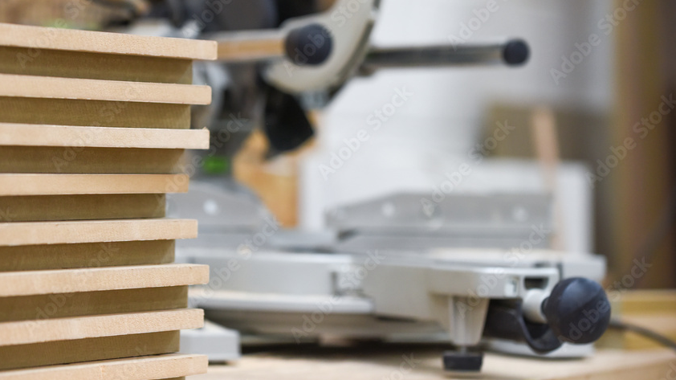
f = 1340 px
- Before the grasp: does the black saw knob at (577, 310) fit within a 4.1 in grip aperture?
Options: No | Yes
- Yes
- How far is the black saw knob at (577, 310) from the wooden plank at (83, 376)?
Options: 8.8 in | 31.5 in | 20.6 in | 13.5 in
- 13.5 in
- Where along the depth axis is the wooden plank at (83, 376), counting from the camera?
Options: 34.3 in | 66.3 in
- 34.3 in
